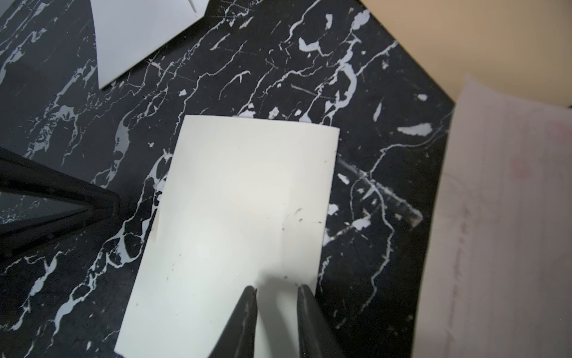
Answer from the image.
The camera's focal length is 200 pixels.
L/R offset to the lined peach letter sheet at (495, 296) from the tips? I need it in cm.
right: 8.7 centimeters
